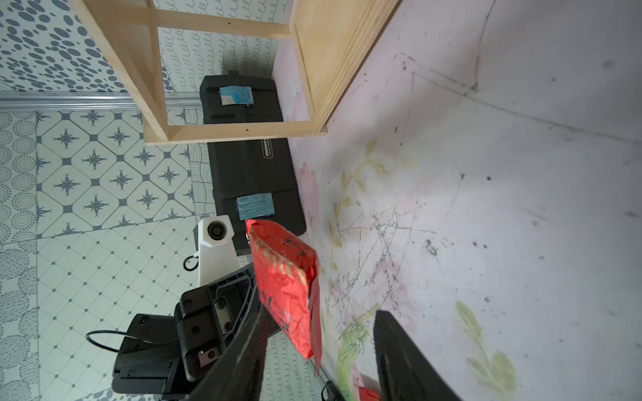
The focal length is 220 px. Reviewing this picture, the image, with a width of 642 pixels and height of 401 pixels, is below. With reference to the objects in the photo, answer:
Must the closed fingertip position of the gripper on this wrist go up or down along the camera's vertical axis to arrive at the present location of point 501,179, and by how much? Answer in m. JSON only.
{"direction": "up", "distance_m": 0.059}

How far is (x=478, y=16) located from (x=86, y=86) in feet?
2.74

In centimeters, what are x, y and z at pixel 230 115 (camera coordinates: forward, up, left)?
(51.2, 17.0, 19.8)

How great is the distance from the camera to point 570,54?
0.10 meters

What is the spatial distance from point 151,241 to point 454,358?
2.298ft

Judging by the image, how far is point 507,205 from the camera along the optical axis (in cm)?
12.9

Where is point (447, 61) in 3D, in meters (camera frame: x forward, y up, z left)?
(0.151, 0.084, -0.087)

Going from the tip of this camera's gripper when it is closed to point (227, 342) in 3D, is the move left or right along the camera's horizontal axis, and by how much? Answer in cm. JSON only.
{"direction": "left", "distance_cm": 8.2}

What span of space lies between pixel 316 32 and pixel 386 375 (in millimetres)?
324

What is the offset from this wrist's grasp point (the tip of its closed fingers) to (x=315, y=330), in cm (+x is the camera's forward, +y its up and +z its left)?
(2.5, -1.7, 0.2)

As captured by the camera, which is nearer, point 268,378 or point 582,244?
point 582,244

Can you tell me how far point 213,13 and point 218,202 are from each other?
364mm

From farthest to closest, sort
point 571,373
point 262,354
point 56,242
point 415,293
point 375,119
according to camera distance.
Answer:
point 56,242, point 375,119, point 415,293, point 571,373, point 262,354

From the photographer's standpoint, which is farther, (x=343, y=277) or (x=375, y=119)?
(x=343, y=277)

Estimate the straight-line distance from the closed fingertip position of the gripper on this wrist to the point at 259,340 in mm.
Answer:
25

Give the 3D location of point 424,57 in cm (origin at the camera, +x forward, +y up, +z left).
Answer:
(16.6, 9.5, -7.9)

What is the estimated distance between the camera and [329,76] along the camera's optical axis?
0.26m

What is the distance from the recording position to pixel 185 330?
0.673 feet

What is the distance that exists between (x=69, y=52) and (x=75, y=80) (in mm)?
94

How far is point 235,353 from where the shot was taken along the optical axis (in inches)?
2.77

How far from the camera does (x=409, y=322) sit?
0.728 feet

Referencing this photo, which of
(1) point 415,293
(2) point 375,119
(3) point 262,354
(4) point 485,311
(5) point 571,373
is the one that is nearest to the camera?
(3) point 262,354

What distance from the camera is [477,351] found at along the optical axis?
6.25 inches

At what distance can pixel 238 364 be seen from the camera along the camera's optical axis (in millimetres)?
67

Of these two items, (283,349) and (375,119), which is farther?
(283,349)

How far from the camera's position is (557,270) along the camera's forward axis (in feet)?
0.37

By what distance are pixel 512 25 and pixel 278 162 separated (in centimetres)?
44.6
